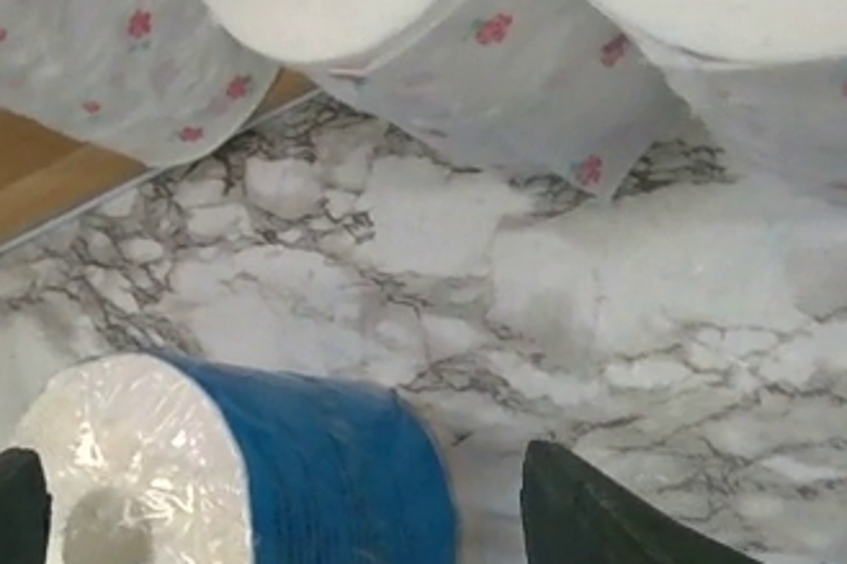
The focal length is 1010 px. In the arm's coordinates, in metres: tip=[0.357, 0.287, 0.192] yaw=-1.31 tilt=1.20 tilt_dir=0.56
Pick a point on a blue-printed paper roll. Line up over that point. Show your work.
Blue-printed paper roll: at (253, 557)
Where the gripper would land: (668, 514)
Error right in the image ≈ -0.066 m
Error up in the image ≈ -0.011 m
Image right, in the arm's axes = (cos(yaw), sin(yaw)) = (cos(-1.31), sin(-1.31)) = (0.258, -0.966)
Image up, in the arm's axes = (-sin(yaw), cos(yaw)) = (0.966, 0.258)
Move = error right × image right + error up × image up = -0.066 × (0.258, -0.966) + (-0.011) × (0.966, 0.258) = (-0.028, 0.061) m
New position = tip + move = (0.357, 0.287) + (-0.028, 0.061) = (0.329, 0.348) m
Length of the move = √((-0.028)² + 0.061²) = 0.067 m
Lined up to begin with (within 0.02 m)? 0.067 ≥ 0.02, so no
